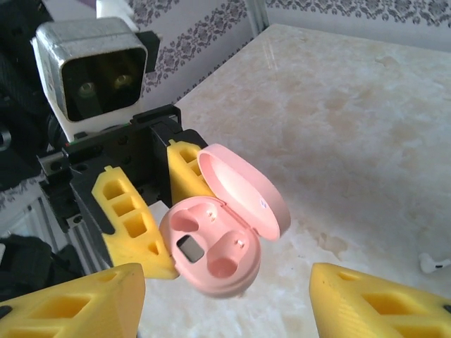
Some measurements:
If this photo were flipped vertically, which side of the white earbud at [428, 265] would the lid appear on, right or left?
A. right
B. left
B. left
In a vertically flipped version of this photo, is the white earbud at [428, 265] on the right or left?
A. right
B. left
A. right
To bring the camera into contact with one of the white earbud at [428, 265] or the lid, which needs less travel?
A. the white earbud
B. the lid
B. the lid
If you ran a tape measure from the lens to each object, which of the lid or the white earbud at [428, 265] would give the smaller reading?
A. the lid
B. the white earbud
A. the lid
